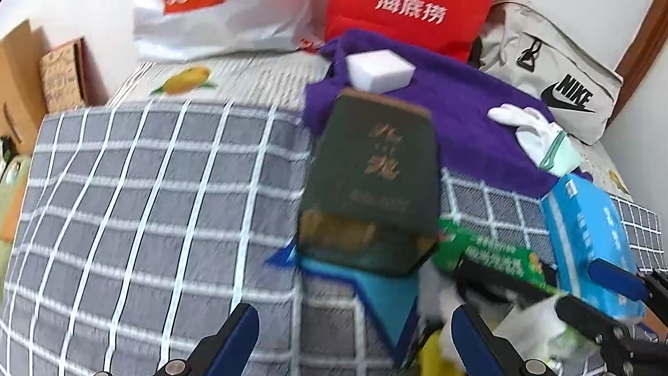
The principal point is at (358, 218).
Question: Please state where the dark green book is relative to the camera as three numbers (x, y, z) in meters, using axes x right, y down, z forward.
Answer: (0.007, -0.012, 0.151)

